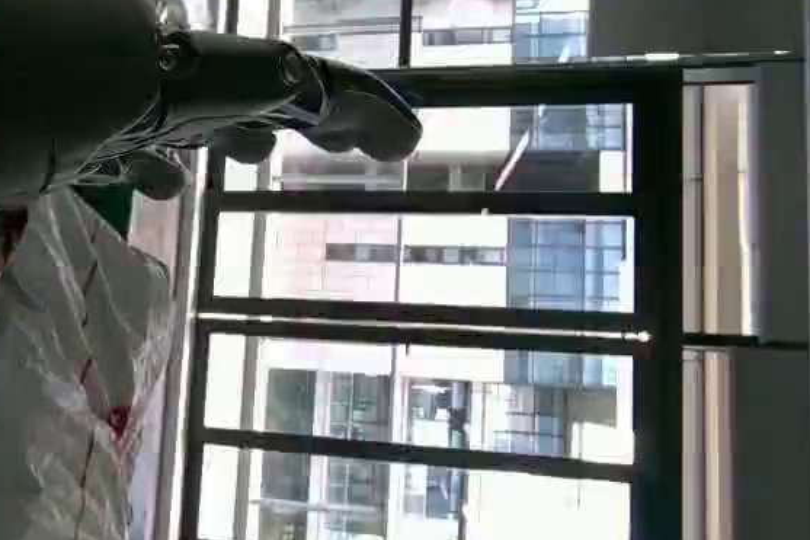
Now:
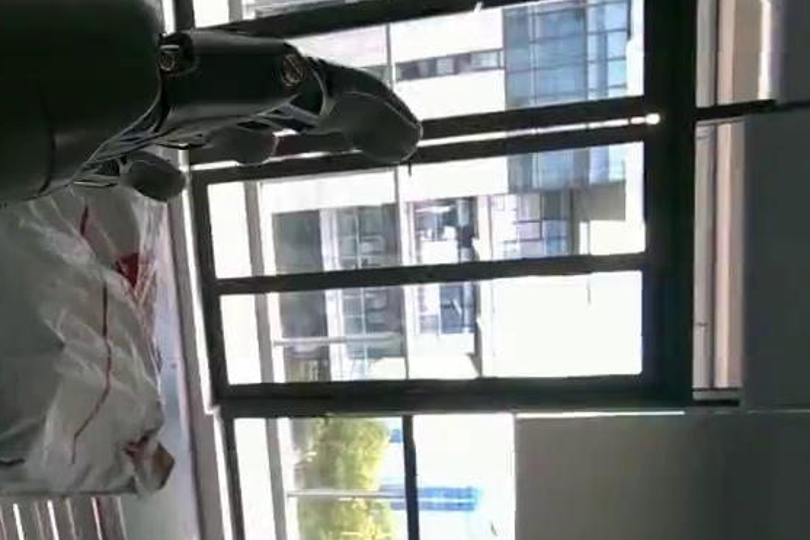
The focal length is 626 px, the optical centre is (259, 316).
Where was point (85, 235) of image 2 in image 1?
[84, 383]
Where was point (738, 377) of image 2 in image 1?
out of view
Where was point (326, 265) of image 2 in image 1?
[315, 428]
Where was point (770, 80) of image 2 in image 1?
[752, 317]
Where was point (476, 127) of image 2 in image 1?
[475, 318]
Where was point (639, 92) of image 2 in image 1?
[630, 309]
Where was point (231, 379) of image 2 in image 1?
[201, 532]
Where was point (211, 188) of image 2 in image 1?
[213, 336]
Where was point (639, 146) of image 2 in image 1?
[628, 360]
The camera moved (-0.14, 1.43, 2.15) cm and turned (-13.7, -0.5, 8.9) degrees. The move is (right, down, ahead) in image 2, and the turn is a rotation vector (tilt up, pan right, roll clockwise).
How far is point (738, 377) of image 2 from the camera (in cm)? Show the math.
Match in image 1: out of view, so can't triangulate
Depth ~ 266.7 cm
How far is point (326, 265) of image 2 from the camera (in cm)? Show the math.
Match in image 1: (315, 428)
Lens distortion: small
Corrected for the turn = (315, 428) rotated by (13.7, 0.5, -8.9) degrees = (325, 267)
Parallax in y = 267 - 265 = 2 px, too small to triangulate
Depth ~ 318.0 cm
